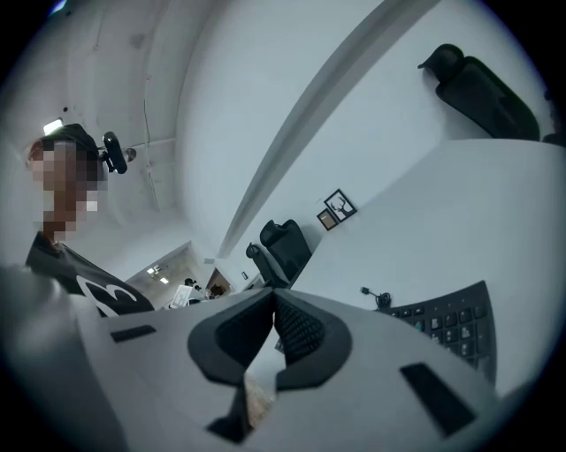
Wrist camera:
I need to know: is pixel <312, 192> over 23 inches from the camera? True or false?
True.
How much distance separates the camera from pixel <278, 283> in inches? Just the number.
56.3
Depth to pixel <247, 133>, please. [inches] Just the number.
33.5
